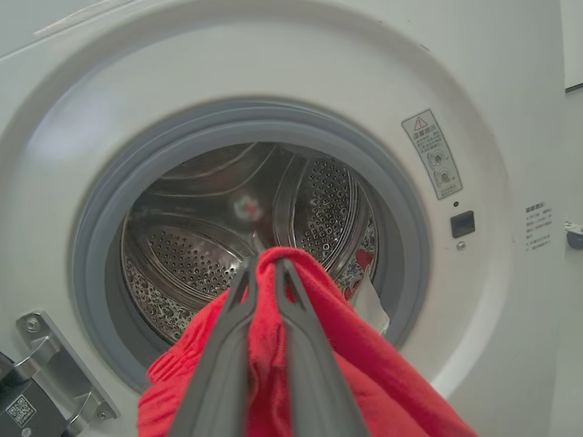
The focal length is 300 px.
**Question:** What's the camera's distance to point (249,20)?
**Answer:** Roughly 0.20 m.

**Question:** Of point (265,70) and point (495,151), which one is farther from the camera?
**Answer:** Point (495,151).

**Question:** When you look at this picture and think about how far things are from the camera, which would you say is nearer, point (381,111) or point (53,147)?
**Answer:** Point (53,147).

